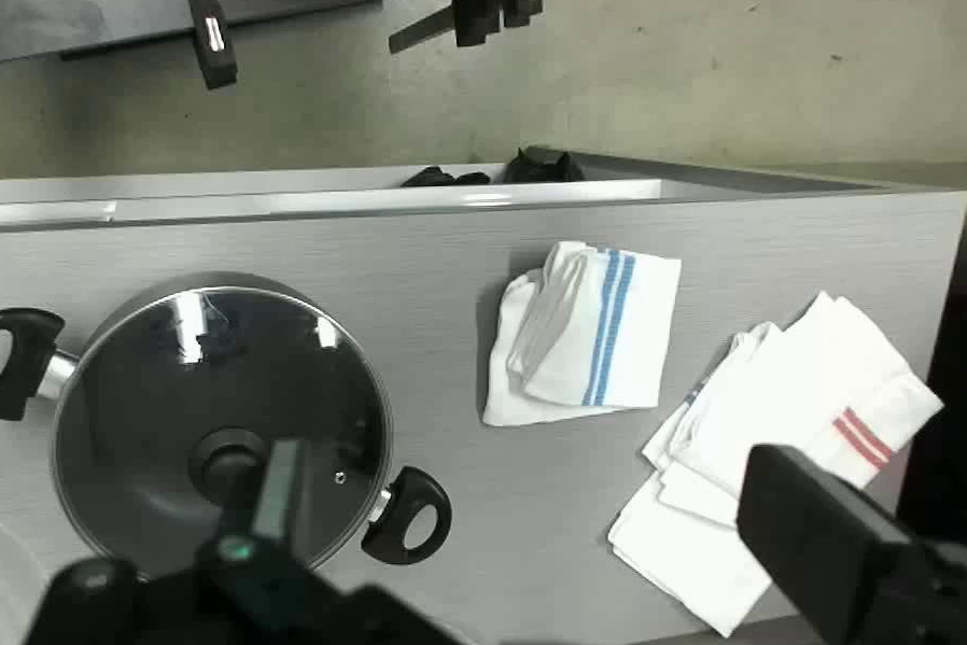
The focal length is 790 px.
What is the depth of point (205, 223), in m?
0.642
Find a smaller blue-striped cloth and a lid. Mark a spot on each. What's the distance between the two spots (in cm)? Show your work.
Smaller blue-striped cloth: pixel (591, 340), depth ≈ 71.3 cm
Lid: pixel (223, 373), depth ≈ 57.8 cm
Difference in the image plane ≈ 30.8 cm
Depth difference = 71.3 − 57.8 = 13.5 cm
Total distance = √(difference in the image plane² + depth difference²) = √(30.8² + 13.5²) = 33.6 cm
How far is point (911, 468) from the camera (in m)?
0.982
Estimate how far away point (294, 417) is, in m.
0.598
